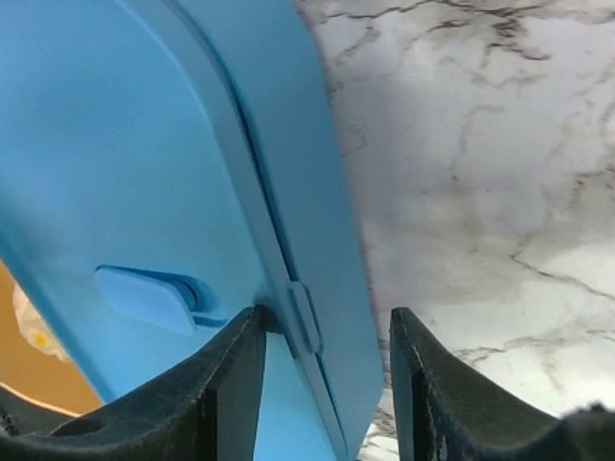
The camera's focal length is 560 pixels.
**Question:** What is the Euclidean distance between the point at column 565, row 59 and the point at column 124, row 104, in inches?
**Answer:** ~4.0 inches

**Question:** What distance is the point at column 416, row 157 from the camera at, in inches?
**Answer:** ~6.2 inches

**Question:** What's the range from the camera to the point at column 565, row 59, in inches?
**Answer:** ~5.0 inches

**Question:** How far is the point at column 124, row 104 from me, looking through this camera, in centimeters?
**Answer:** ~12.7 centimeters

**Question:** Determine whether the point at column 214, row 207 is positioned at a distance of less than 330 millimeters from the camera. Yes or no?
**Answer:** yes

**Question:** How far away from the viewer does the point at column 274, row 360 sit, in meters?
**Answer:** ~0.159 meters

